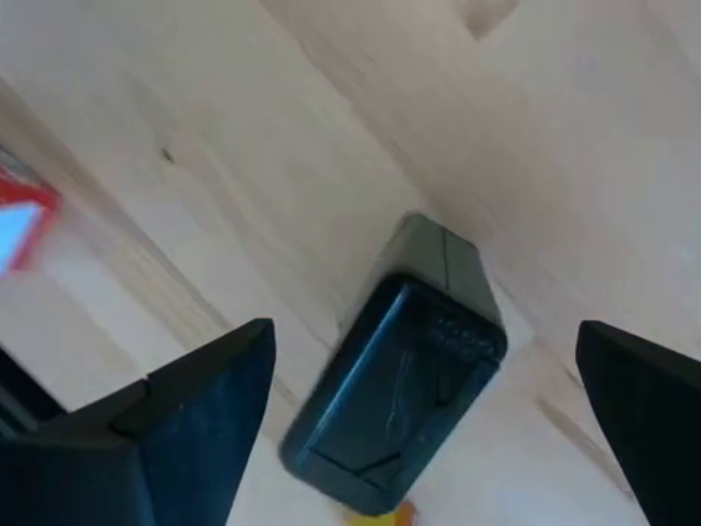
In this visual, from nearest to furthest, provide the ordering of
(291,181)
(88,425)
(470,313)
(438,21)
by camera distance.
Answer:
1. (88,425)
2. (470,313)
3. (438,21)
4. (291,181)

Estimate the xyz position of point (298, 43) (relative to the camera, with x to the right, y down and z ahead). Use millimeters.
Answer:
(-18, -77, 166)

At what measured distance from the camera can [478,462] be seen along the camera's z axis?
0.194 meters

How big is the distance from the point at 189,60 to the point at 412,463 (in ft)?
0.507

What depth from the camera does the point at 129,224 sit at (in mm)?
196

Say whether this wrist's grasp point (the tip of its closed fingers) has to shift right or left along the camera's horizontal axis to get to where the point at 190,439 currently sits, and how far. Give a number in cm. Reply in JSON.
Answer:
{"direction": "left", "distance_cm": 4.2}

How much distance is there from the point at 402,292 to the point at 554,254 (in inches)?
3.78

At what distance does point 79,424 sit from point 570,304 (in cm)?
15.8

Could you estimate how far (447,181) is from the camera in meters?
0.168

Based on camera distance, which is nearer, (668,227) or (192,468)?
(192,468)

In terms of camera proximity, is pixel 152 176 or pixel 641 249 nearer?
pixel 641 249

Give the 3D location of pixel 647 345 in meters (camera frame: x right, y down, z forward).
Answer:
(0.057, 0.016, 0.086)

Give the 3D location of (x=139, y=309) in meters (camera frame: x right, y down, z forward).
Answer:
(-0.088, 0.019, 0.205)

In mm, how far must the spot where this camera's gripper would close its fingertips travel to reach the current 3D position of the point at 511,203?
80

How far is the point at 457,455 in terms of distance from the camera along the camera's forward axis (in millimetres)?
195

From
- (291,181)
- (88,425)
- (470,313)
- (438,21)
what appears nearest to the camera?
(88,425)

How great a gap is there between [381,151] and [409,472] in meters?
0.108

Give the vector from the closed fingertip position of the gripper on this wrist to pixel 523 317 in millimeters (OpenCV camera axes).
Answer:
(47, 3, 67)

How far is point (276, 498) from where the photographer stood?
0.715 feet

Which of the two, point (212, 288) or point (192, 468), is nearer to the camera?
point (192, 468)

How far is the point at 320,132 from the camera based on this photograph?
0.564ft

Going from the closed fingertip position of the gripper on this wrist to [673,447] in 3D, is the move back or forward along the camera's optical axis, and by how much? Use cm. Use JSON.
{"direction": "back", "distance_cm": 3.5}

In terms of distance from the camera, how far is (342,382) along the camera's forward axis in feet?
0.337

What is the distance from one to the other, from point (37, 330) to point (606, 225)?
240 mm

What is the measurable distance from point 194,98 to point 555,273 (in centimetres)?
14.7

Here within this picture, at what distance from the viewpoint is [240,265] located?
0.191 metres

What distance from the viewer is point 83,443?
0.188 ft
